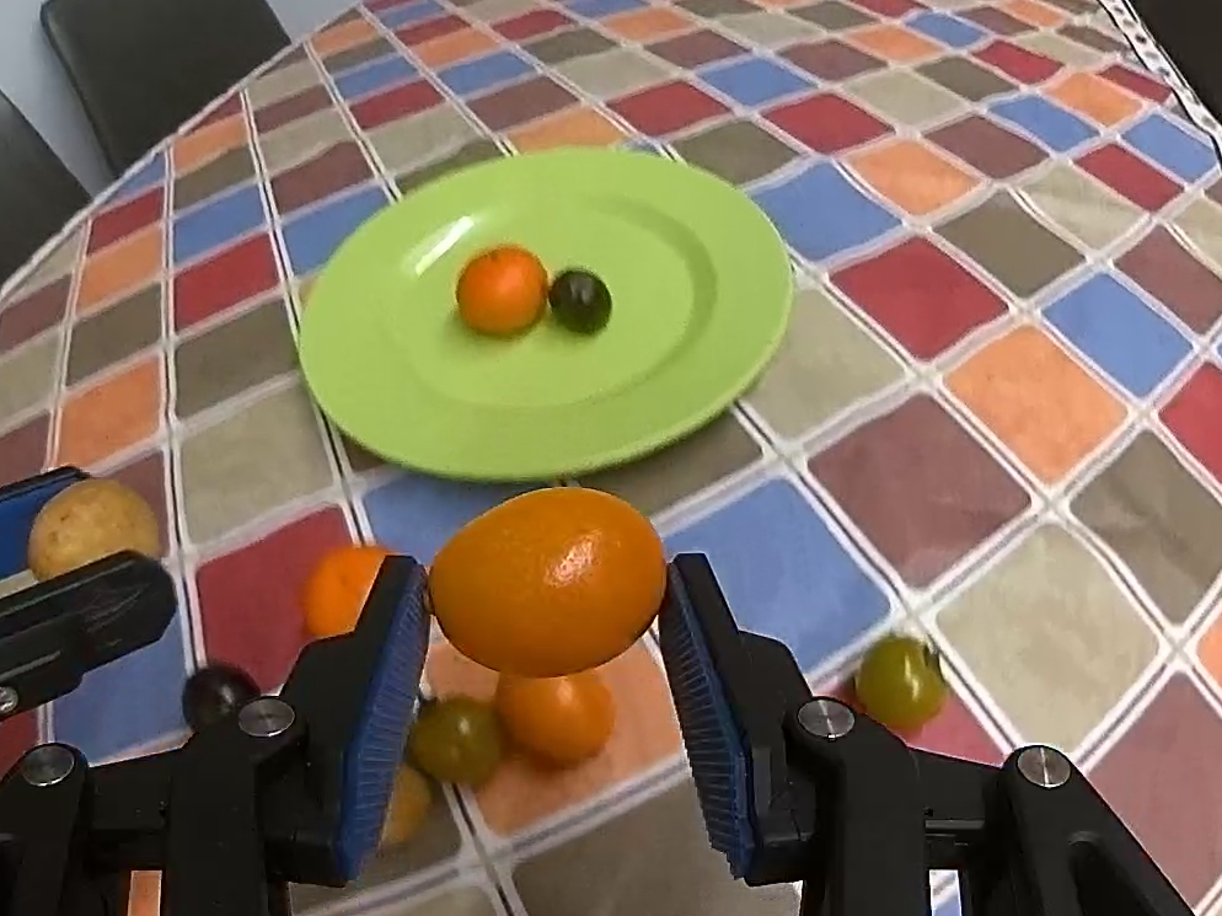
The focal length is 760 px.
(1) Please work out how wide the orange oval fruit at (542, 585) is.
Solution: 3.8 centimeters
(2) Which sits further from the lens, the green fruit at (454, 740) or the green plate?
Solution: the green plate
